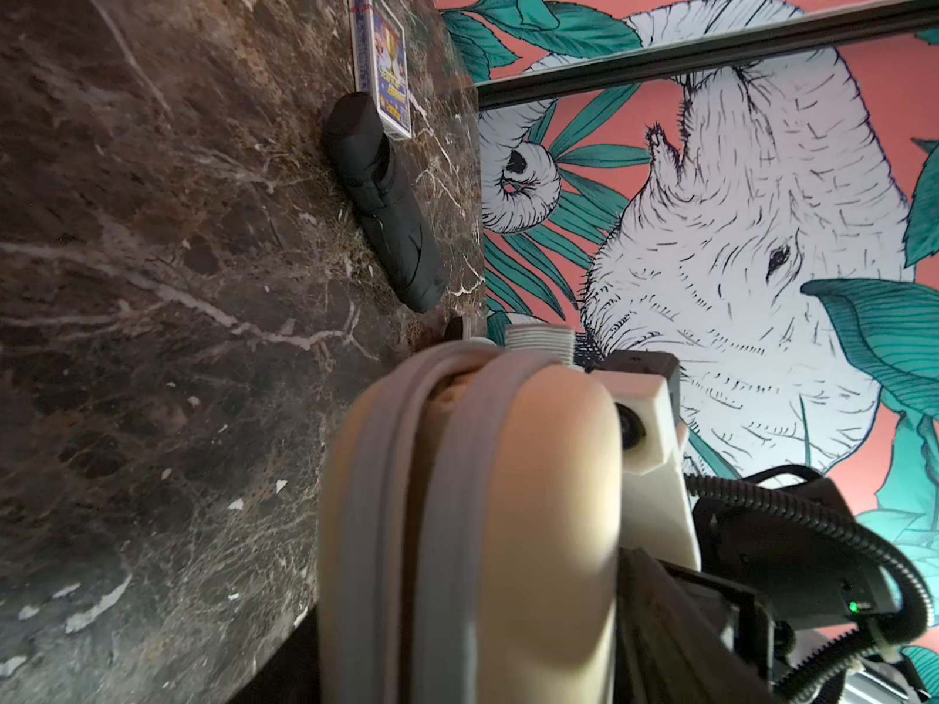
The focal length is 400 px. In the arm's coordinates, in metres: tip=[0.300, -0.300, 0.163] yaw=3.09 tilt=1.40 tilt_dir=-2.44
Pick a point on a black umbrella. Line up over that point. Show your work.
Black umbrella: at (384, 202)
Going straight down, the gripper lands at: (50, 539)
Error right in the image ≈ 0.118 m
Error up in the image ≈ 0.188 m
Image right, in the arm's axes = (cos(yaw), sin(yaw)) = (cos(3.09), sin(3.09)) = (-0.999, 0.052)
Image up, in the arm's axes = (-sin(yaw), cos(yaw)) = (-0.052, -0.999)
Move = error right × image right + error up × image up = 0.118 × (-0.999, 0.052) + 0.188 × (-0.052, -0.999) = (-0.128, -0.182) m
Target = tip + move = (0.300, -0.300) + (-0.128, -0.182) = (0.172, -0.482) m
Distance to move = √((-0.128)² + (-0.182)²) = 0.223 m
Lined up to begin with (within 0.02 m)? 0.223 ≥ 0.02, so no
